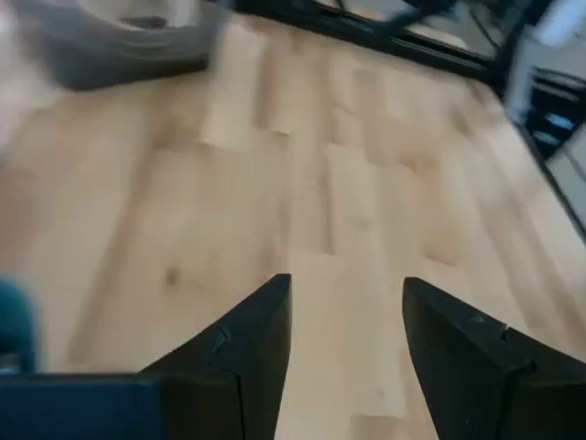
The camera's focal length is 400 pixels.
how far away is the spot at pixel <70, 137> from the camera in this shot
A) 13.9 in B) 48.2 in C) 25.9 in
A
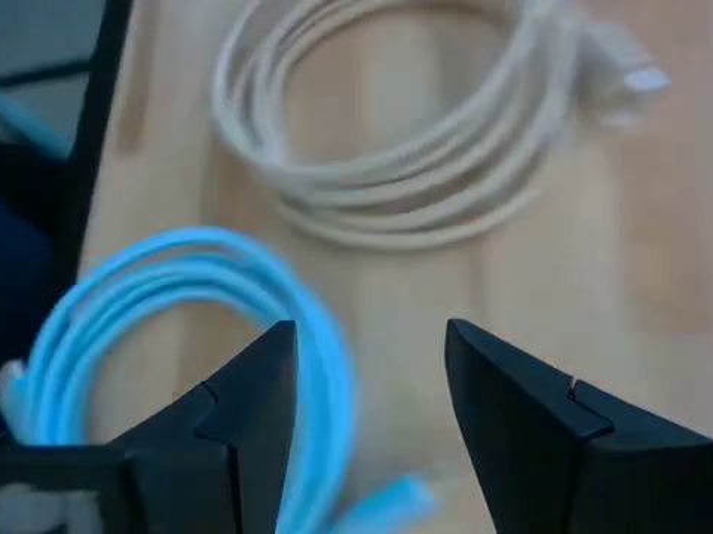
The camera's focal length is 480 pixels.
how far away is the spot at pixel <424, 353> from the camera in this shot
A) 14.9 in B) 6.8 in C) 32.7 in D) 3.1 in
B
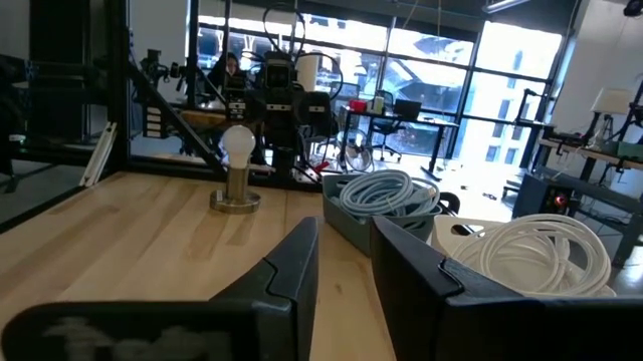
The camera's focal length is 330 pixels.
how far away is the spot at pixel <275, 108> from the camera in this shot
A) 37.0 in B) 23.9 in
B
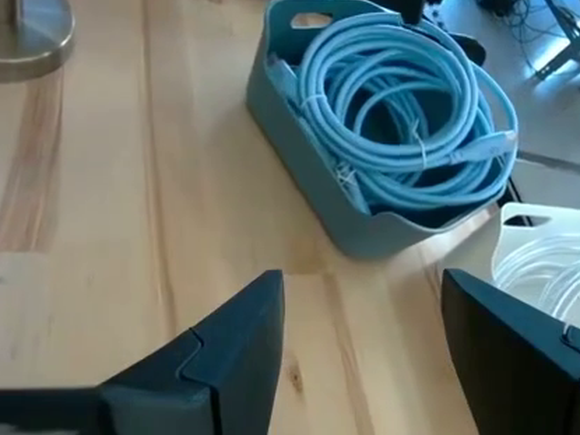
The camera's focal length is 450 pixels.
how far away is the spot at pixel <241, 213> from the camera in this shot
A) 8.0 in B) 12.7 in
B
